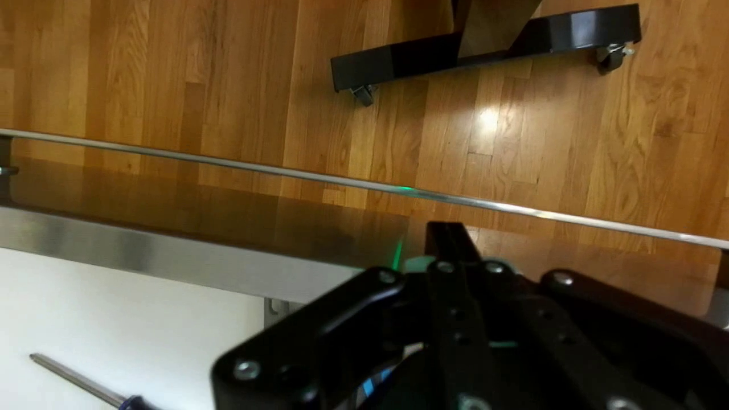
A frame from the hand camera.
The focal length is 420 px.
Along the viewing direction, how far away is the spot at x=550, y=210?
~98.4 centimeters

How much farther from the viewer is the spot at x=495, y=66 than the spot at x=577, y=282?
~85.5 centimeters

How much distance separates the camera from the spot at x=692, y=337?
~9.6 centimeters

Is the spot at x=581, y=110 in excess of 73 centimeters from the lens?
Yes

